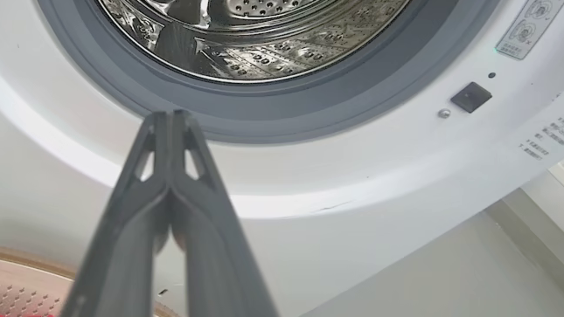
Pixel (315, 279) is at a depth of 21 inches.
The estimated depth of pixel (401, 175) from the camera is 17 inches.
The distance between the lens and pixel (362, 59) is 16 inches.
